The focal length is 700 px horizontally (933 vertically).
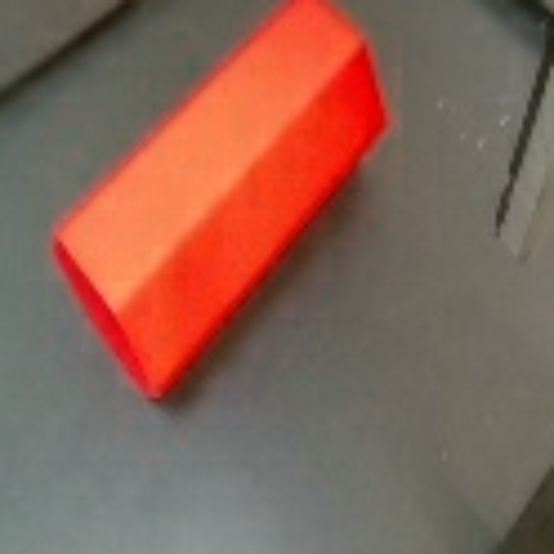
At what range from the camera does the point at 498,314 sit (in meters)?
0.230

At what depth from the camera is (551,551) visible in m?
0.181

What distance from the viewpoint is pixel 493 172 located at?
0.824 feet

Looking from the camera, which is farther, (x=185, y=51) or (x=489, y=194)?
(x=185, y=51)

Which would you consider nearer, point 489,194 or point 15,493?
point 15,493

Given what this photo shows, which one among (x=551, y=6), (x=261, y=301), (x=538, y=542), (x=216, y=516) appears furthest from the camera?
(x=551, y=6)

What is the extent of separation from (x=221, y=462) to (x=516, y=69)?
0.161 meters

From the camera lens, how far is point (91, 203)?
0.198 m

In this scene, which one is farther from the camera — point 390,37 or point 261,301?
point 390,37

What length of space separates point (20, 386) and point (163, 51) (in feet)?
0.365

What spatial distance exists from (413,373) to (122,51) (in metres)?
0.149

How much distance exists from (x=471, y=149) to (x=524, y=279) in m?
0.043

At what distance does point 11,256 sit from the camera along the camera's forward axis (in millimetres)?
245

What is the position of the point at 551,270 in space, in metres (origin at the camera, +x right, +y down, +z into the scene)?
(0.094, -0.002, 0.235)

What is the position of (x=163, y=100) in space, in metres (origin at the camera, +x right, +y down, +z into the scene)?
(-0.044, -0.051, 0.268)

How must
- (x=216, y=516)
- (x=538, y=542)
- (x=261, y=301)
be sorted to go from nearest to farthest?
(x=538, y=542) < (x=216, y=516) < (x=261, y=301)

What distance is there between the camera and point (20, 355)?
231mm

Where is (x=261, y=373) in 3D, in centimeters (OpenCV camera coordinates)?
(-0.5, 2.2, 22.6)

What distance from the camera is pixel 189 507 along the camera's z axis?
0.693 feet

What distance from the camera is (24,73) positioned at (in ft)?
0.874

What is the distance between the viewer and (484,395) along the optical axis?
0.722 feet

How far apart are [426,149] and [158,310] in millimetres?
115
